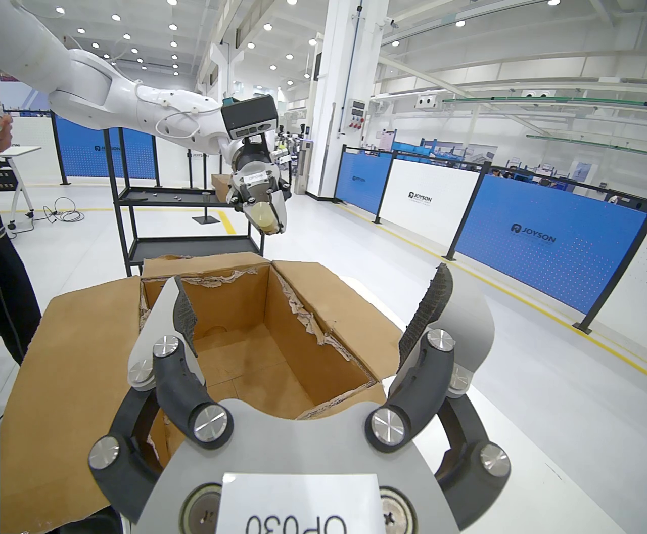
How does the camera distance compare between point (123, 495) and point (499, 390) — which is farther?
point (499, 390)

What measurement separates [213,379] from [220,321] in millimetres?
110

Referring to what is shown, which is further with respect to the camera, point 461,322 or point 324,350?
point 324,350

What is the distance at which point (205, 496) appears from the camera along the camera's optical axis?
0.05 m

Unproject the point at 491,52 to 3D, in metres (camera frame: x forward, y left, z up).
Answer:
(3.473, -2.891, 3.325)

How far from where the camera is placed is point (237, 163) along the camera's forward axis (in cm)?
40.0

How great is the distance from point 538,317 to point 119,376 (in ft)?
8.90

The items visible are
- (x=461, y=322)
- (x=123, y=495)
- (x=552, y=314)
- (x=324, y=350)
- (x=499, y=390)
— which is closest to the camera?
(x=123, y=495)

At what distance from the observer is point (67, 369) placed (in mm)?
229

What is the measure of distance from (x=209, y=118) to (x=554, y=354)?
2339 millimetres

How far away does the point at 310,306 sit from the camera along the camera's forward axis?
0.38 meters

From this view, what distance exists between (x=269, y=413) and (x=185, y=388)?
36.8 cm

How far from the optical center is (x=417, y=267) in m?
2.56

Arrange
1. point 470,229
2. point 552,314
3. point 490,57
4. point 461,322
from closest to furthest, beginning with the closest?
point 461,322 < point 552,314 < point 470,229 < point 490,57

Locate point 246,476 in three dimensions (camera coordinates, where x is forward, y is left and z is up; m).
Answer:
(0.051, 0.014, -0.047)

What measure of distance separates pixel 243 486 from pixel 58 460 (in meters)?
0.24

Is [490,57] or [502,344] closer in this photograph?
[502,344]

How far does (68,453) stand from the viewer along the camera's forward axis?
0.17 metres

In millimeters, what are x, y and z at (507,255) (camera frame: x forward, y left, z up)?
(2342, -1991, 59)

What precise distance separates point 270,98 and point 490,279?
2881 millimetres

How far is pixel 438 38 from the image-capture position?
3.98 metres

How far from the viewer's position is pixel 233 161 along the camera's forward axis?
1.331 ft

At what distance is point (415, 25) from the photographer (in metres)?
3.82
